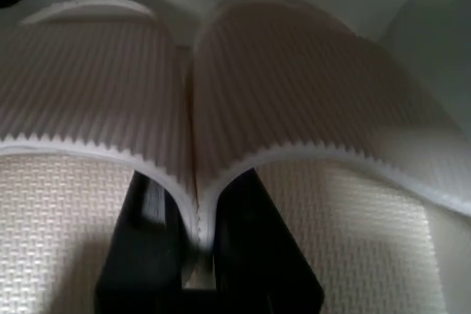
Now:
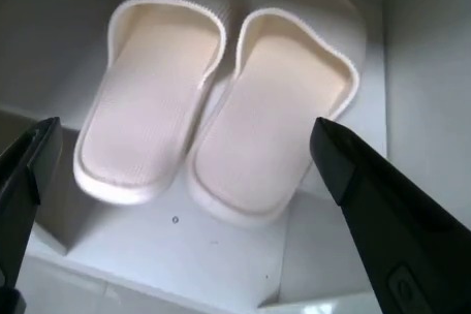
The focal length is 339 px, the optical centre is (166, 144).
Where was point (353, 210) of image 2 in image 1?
on the gripper
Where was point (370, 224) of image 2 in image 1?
on the gripper
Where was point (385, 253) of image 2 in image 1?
on the gripper
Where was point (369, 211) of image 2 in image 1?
on the gripper
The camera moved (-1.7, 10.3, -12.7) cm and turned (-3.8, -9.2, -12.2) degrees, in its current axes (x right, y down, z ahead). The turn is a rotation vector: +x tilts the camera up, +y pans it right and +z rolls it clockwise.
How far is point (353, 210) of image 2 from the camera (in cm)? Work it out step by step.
Match in image 1: it moves with the camera, so can't triangulate
Depth ≈ 9.8 cm
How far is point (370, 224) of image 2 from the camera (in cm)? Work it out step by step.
Match in image 1: it moves with the camera, so can't triangulate
Depth ≈ 9.1 cm
